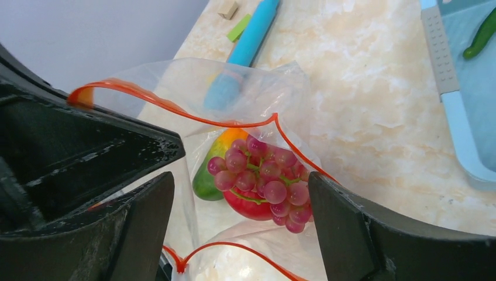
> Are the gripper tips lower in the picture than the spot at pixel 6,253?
no
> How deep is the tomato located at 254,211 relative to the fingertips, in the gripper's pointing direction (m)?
0.030 metres
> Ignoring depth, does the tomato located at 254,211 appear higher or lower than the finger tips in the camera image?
lower
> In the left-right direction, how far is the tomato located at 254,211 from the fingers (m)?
0.010 metres to the right
